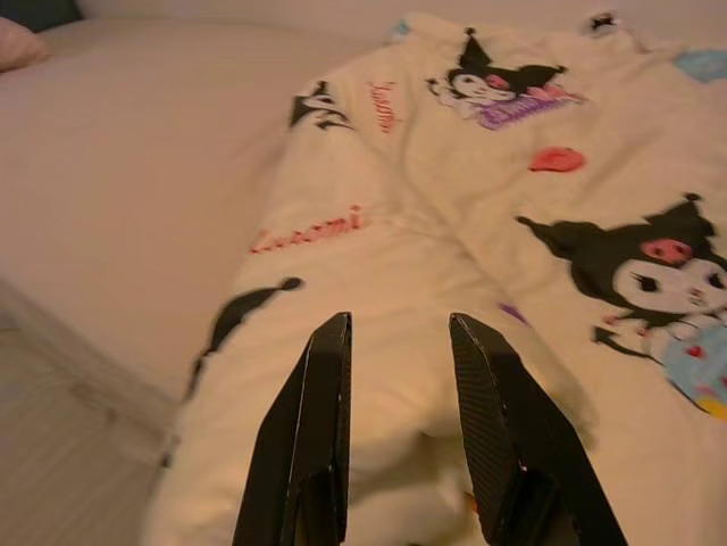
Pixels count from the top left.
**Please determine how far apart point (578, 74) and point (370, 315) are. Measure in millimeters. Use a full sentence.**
Measured in 3D, the distance from point (578, 74) to point (370, 315) is 705 mm.

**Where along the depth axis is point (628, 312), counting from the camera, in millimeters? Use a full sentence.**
Point (628, 312) sits 418 mm from the camera.

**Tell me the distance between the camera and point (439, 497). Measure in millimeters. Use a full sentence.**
By my estimate, point (439, 497) is 275 mm from the camera.

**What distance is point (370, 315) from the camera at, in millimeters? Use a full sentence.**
The range from the camera to point (370, 315) is 321 mm.

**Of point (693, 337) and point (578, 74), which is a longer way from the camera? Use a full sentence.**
Of point (693, 337) and point (578, 74), the one farther from the camera is point (578, 74).

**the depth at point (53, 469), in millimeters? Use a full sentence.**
In this image, the depth of point (53, 469) is roughly 849 mm.

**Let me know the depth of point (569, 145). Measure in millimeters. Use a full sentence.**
The estimated depth of point (569, 145) from the camera is 654 mm.

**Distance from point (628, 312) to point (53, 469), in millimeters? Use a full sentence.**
The straight-line distance between point (53, 469) and point (628, 312) is 978 mm.

